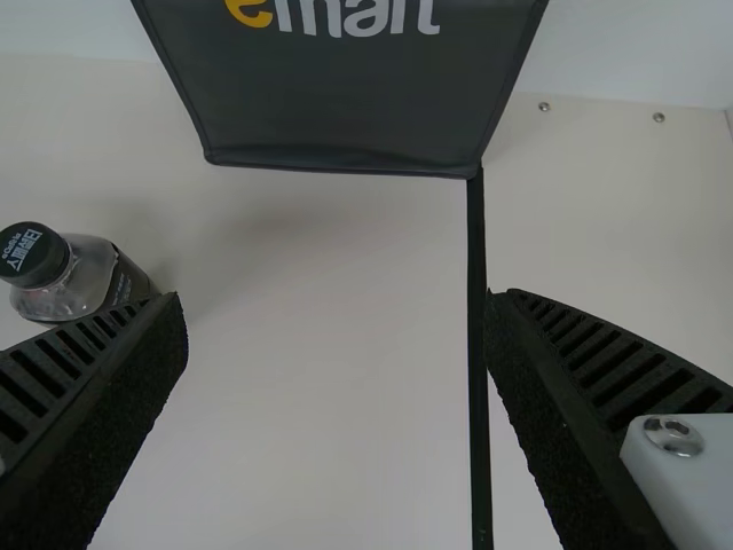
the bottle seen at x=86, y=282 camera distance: 303 mm
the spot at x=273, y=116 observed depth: 414 mm
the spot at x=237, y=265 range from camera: 446 mm
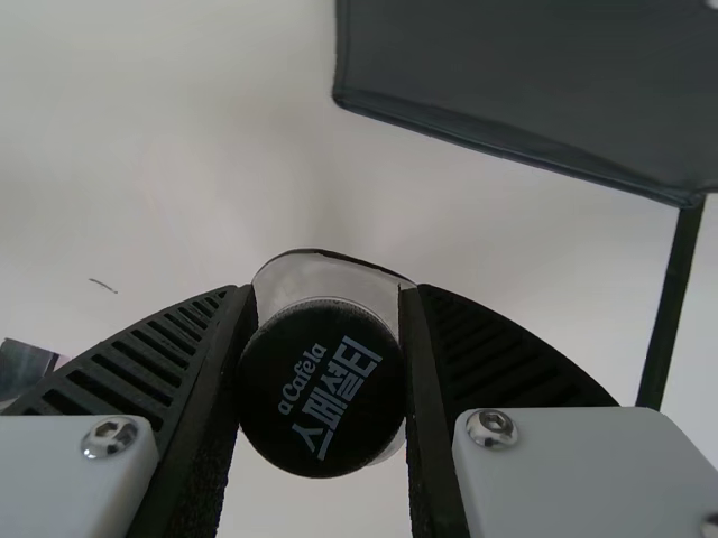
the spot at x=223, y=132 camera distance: 331 mm
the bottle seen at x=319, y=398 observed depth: 97 mm
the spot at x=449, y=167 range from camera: 337 mm
